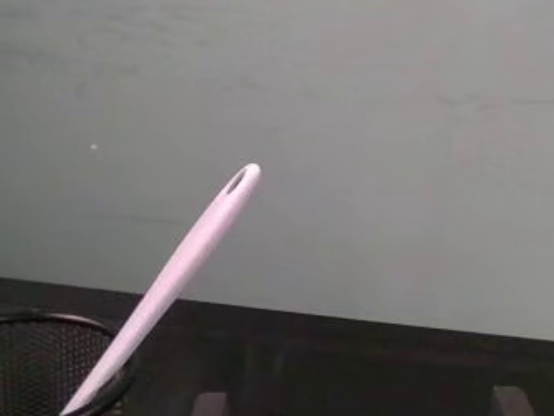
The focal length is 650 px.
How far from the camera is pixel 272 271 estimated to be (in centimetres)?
86.2

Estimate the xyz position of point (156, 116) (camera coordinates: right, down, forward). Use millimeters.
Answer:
(-150, -115, 818)

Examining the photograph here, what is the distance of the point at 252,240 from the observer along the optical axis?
85.1 centimetres

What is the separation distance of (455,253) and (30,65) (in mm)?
584

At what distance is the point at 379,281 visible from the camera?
847mm

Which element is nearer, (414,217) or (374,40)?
(374,40)

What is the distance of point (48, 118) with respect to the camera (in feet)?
2.75

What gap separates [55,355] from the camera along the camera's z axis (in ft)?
0.95

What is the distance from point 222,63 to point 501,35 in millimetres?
332

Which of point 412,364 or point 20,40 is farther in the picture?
point 20,40

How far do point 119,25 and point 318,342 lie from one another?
497 millimetres

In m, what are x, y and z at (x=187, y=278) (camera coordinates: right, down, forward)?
(-0.031, 0.025, 0.236)

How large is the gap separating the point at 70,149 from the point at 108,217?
100 mm

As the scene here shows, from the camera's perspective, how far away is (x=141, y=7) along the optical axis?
0.78 metres

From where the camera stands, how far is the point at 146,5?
77.7 centimetres

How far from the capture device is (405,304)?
0.85 m

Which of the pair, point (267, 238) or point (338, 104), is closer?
point (338, 104)
